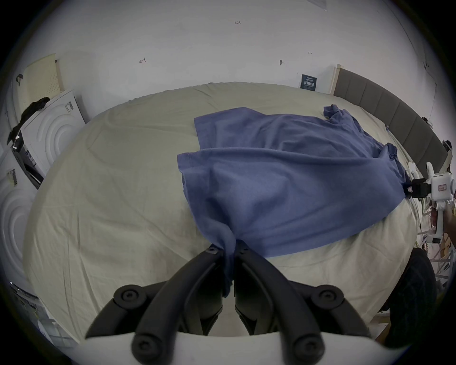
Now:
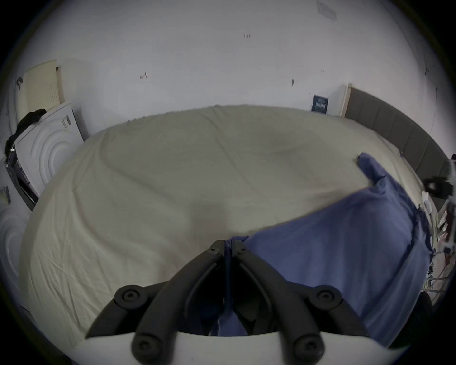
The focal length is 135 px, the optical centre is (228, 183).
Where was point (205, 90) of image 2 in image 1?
[199, 70]
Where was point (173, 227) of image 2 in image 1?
[177, 147]
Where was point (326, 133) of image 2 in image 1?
[307, 102]
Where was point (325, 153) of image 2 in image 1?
[300, 112]
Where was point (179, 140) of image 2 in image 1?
[179, 106]
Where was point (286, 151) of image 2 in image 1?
[264, 108]
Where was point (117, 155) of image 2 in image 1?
[126, 121]
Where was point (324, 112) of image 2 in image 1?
[313, 89]
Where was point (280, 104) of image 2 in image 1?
[269, 81]
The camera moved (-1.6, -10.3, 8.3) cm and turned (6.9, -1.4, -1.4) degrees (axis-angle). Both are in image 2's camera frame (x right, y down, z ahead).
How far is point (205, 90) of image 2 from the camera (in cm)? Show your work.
Match in image 1: (199, 70)
Lens distortion: too large to triangulate
Depth by eye ≈ 69.9 cm
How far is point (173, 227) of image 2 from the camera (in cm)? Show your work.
Match in image 1: (177, 147)
Lens distortion: too large to triangulate
Depth by eye ≈ 16.9 cm
